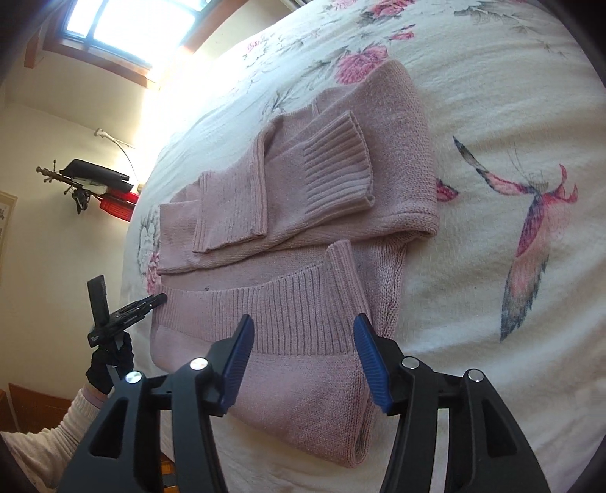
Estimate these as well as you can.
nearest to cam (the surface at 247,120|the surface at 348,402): The surface at 348,402
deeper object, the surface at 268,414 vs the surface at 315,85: The surface at 315,85
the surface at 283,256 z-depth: 24.2 centimeters
